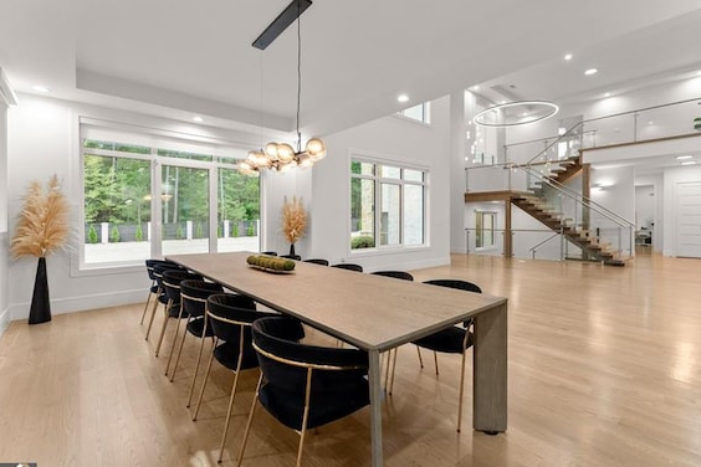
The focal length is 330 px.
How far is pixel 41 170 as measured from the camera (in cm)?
449

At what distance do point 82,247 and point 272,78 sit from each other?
3709 mm

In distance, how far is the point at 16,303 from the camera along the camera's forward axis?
4.36m

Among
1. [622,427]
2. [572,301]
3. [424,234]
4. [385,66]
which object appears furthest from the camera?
[424,234]

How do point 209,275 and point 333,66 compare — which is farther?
point 333,66

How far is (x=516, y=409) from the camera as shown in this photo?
2318 millimetres

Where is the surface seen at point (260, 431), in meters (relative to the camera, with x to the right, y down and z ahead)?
(-0.56, 1.24, 2.12)

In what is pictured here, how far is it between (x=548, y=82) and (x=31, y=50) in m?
12.3

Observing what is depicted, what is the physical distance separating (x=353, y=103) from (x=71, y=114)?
13.1 feet

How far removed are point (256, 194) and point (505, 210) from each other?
8543mm

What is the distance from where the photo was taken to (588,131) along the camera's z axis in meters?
10.2

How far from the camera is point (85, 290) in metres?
4.85

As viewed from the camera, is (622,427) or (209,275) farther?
(209,275)

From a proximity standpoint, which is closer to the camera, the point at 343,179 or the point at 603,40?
the point at 603,40

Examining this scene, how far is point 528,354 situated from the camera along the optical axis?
10.5ft

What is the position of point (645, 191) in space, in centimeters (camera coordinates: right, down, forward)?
(1118, -160, 1226)

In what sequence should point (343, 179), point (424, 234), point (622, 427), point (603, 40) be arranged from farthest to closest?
point (424, 234), point (343, 179), point (603, 40), point (622, 427)

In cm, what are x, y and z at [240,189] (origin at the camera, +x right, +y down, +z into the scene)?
(-217, -89, 655)

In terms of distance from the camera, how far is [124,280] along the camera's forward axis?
5.20 metres

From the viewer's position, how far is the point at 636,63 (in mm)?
9164

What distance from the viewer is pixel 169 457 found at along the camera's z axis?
1885 mm

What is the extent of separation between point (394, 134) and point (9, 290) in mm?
7530

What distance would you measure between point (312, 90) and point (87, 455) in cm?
456
